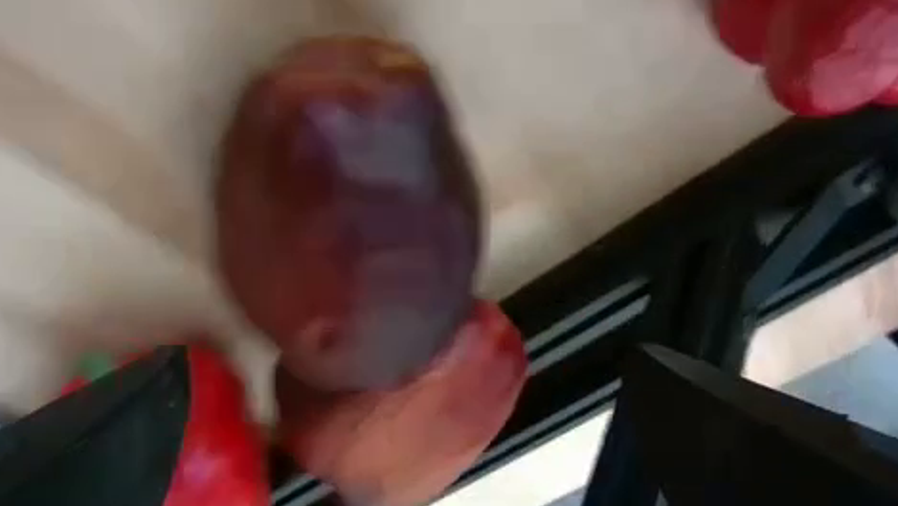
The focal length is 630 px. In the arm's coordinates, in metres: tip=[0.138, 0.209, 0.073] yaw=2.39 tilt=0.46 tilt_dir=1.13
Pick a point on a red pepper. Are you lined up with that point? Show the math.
Red pepper: at (847, 6)
Spot straight below the gripper: (399, 285)
Gap right in the picture ≈ 0.086 m
Gap up in the picture ≈ 0.045 m
Picture right, in the arm's axes = (cos(yaw), sin(yaw)) = (cos(2.39), sin(2.39)) = (-0.731, 0.683)
Picture up, in the arm's axes = (-sin(yaw), cos(yaw)) = (-0.683, -0.731)
Move = gap right × picture right + gap up × picture up = 0.086 × (-0.731, 0.683) + 0.045 × (-0.683, -0.731) = (-0.094, 0.026) m
Goal = tip + move = (0.138, 0.209) + (-0.094, 0.026) = (0.044, 0.235) m
Distance to move = √((-0.094)² + 0.026²) = 0.098 m
Lined up (within 0.02 m)? 0.098 ≥ 0.02, so no
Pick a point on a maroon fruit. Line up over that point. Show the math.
Maroon fruit: at (391, 441)
Spot straight below the gripper: (399, 285)
Gap right in the picture ≈ 0.001 m
Gap up in the picture ≈ -0.062 m
Picture right, in the arm's axes = (cos(yaw), sin(yaw)) = (cos(2.39), sin(2.39)) = (-0.731, 0.683)
Picture up, in the arm's axes = (-sin(yaw), cos(yaw)) = (-0.683, -0.731)
Move = gap right × picture right + gap up × picture up = 0.001 × (-0.731, 0.683) + (-0.062) × (-0.683, -0.731) = (0.042, 0.046) m
Goal = tip + move = (0.138, 0.209) + (0.042, 0.046) = (0.180, 0.255) m
Distance to move = √(0.042² + 0.046²) = 0.062 m
Lined up before the move (within 0.02 m)? 0.062 ≥ 0.02, so no
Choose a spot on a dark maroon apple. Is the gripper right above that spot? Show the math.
Dark maroon apple: at (343, 186)
Spot straight below the gripper: (399, 285)
Gap right in the picture ≈ -0.009 m
Gap up in the picture ≈ 0.017 m
Picture right, in the arm's axes = (cos(yaw), sin(yaw)) = (cos(2.39), sin(2.39)) = (-0.731, 0.683)
Picture up, in the arm's axes = (-sin(yaw), cos(yaw)) = (-0.683, -0.731)
Move = gap right × picture right + gap up × picture up = -0.009 × (-0.731, 0.683) + 0.017 × (-0.683, -0.731) = (-0.005, -0.019) m
Goal = tip + move = (0.138, 0.209) + (-0.005, -0.019) = (0.133, 0.190) m
Distance to move = √((-0.005)² + (-0.019)²) = 0.01965 m
Lined up (within 0.02 m)? 0.01965 < 0.02, so yes
